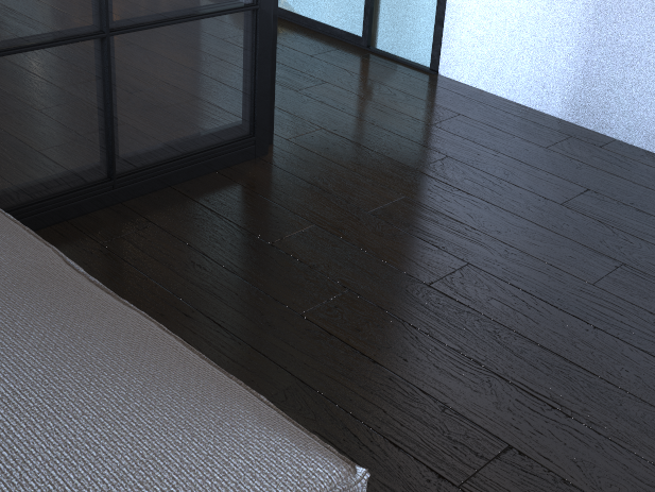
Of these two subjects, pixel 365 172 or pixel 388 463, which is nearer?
pixel 388 463

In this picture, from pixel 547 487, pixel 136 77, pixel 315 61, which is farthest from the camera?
pixel 315 61

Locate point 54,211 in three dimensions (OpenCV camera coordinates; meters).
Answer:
(-0.64, -0.08, 2.26)

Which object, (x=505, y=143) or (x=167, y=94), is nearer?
(x=167, y=94)

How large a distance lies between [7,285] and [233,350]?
0.61 meters

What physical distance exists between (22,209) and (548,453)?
129cm

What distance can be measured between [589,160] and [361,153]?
696 mm

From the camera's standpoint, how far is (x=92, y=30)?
215 cm

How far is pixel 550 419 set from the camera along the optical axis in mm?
1746

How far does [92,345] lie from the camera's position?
125cm

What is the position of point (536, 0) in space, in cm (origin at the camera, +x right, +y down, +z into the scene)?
(68, -80, 301)

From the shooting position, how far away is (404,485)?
1585 millimetres

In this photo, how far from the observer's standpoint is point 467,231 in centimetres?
237

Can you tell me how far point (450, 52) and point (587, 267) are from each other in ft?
4.39

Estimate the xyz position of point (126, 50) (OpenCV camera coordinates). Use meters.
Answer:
(-0.47, -0.46, 2.24)

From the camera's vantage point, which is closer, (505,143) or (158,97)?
(158,97)

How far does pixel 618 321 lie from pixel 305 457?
114cm

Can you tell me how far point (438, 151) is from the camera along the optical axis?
110 inches

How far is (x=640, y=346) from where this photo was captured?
6.44 ft

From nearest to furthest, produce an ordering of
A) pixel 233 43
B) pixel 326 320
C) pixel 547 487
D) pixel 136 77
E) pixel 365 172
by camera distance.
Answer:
pixel 547 487, pixel 326 320, pixel 136 77, pixel 233 43, pixel 365 172

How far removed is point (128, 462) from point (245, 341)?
85cm

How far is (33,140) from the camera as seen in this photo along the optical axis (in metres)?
2.16

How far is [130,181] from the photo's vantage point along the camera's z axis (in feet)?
7.84
